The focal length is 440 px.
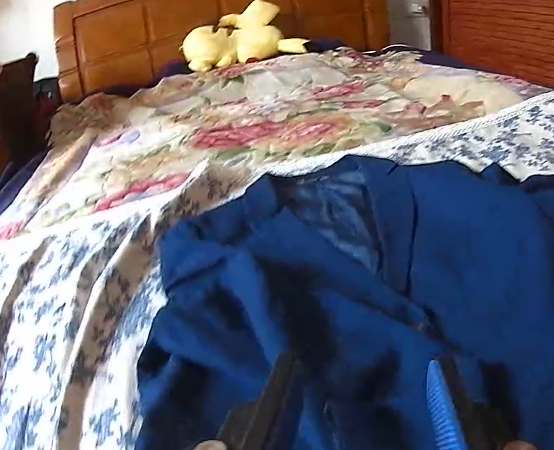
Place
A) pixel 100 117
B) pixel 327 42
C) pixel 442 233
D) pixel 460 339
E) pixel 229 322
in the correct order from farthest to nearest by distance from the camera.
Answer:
1. pixel 327 42
2. pixel 100 117
3. pixel 442 233
4. pixel 229 322
5. pixel 460 339

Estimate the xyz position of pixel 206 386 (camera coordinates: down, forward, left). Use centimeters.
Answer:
(12.4, 32.2, 5.9)

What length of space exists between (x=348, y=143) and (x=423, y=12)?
1502 mm

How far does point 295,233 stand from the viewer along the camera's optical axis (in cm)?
51.9

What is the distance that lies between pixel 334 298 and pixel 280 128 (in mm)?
668

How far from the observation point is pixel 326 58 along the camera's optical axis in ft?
4.968

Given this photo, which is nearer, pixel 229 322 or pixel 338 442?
pixel 338 442

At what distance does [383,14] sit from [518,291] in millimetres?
1775

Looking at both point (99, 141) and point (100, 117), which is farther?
point (100, 117)

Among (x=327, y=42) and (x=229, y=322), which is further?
(x=327, y=42)

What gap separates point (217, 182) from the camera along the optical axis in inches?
26.66

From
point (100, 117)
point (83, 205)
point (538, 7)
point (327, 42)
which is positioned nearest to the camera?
point (83, 205)

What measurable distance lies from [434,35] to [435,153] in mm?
1127

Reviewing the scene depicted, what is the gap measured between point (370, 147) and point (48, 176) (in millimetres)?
777

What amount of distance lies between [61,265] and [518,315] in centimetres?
56.6

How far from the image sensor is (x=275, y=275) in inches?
15.93

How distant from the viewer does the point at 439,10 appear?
1.472 metres

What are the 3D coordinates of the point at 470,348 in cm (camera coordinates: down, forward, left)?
(9.6, 30.2, -14.8)

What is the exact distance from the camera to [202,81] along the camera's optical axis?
145.9 cm

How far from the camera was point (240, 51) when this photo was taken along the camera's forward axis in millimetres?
1549

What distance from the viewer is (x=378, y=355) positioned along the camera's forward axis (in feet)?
1.038

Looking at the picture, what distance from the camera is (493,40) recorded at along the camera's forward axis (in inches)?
48.62

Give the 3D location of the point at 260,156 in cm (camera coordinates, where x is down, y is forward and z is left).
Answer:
(-12.8, 80.8, 3.3)
